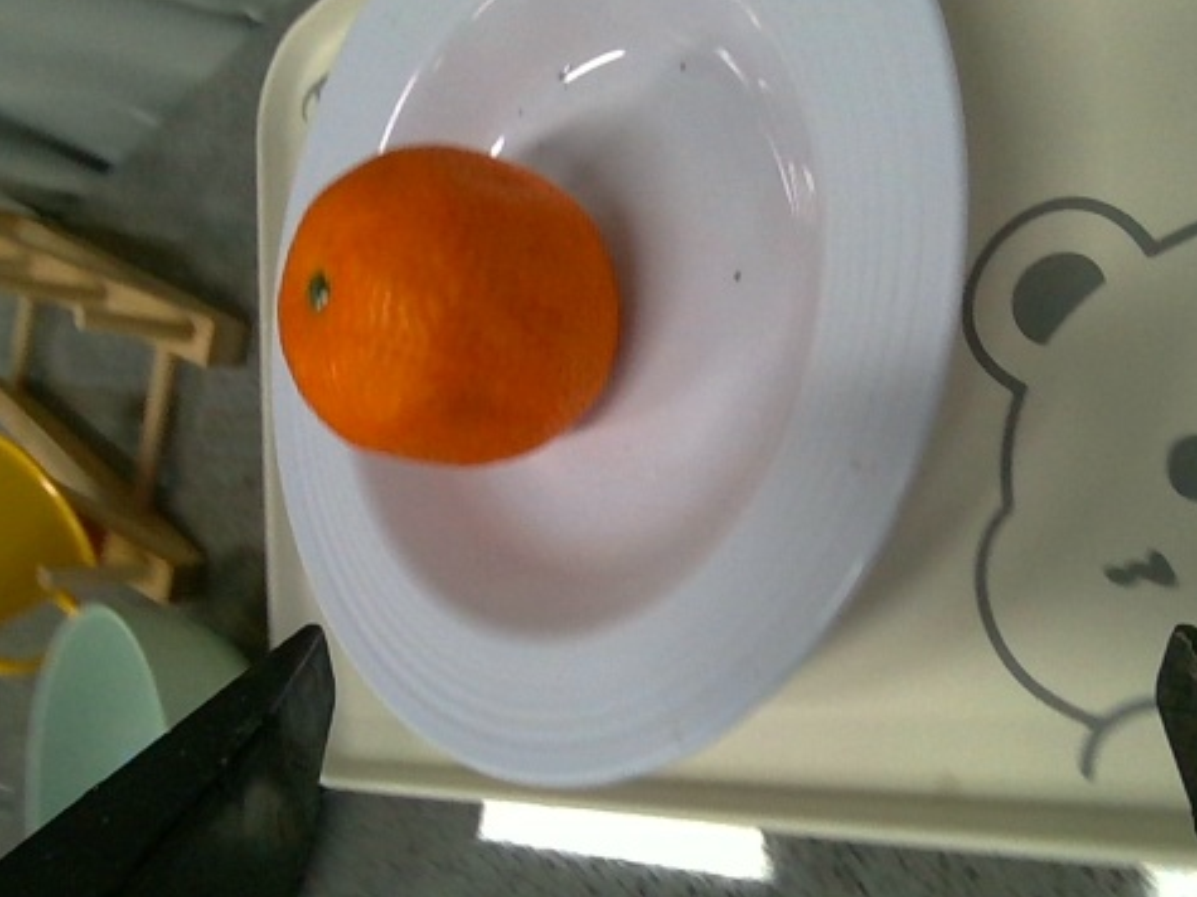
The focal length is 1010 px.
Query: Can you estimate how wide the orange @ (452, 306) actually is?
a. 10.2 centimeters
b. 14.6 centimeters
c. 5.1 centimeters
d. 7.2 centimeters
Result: d
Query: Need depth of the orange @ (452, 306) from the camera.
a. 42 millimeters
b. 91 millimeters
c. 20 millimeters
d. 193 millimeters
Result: d
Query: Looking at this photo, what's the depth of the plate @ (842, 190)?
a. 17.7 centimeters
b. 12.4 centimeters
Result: a
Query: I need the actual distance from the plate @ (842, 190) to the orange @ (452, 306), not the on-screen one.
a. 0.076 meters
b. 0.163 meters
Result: a
